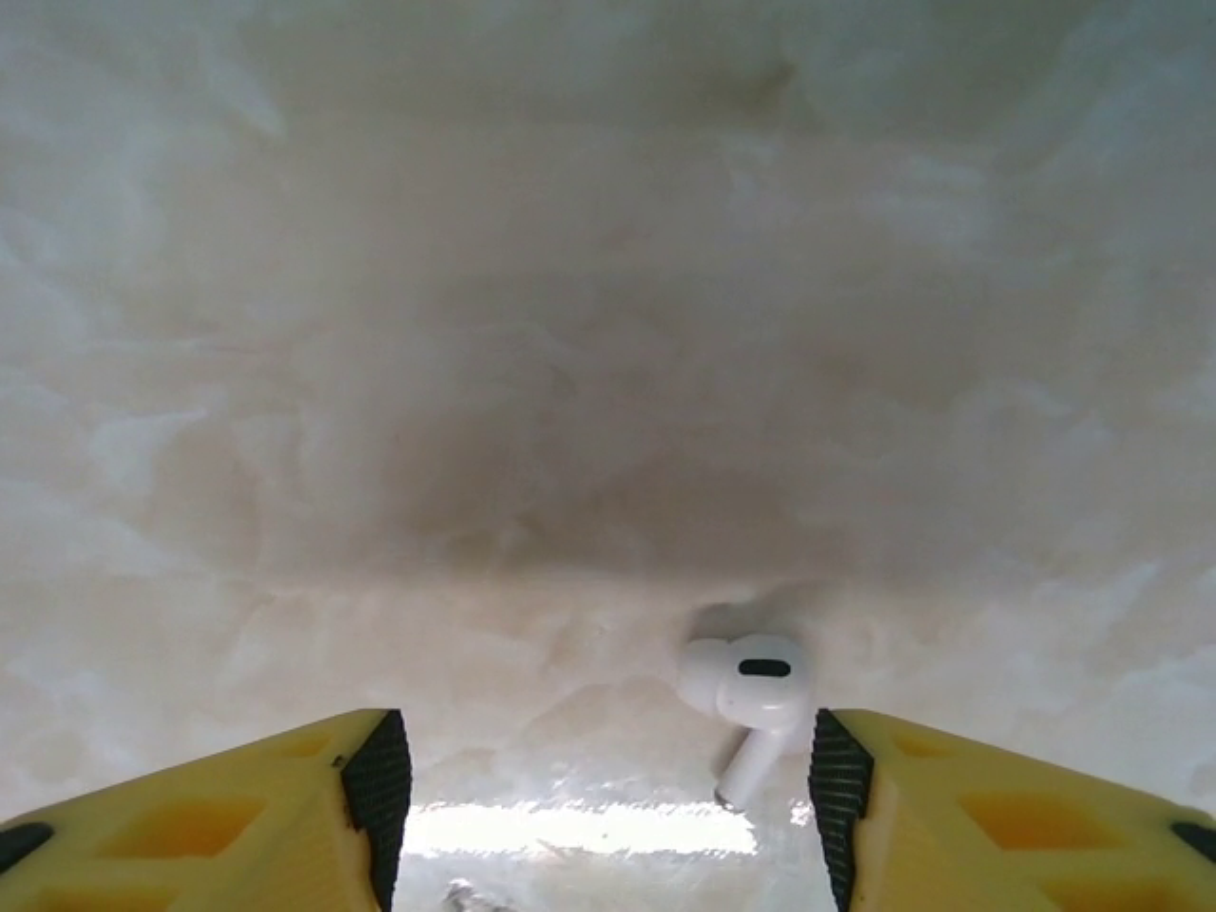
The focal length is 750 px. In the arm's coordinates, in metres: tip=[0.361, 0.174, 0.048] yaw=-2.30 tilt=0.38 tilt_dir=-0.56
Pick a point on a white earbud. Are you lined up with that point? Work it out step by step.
White earbud: at (749, 683)
Spot straight below the gripper: (626, 647)
Gap right in the picture: about 0.020 m
Gap up in the picture: about -0.001 m
Picture right, in the arm's axes = (cos(yaw), sin(yaw)) = (cos(-2.30), sin(-2.30)) = (-0.666, -0.746)
Picture up, in the arm's axes = (-sin(yaw), cos(yaw)) = (0.746, -0.666)
Move = gap right * picture right + gap up * picture up = 0.020 * (-0.666, -0.746) + (-0.001) * (0.746, -0.666) = (-0.014, -0.014) m
Target = tip + move = (0.361, 0.174) + (-0.014, -0.014) = (0.347, 0.160) m
Distance to move = sqrt((-0.014)^2 + (-0.014)^2) = 0.01980 m
Lined up (within 0.02 m)? 0.01980 < 0.02, so yes
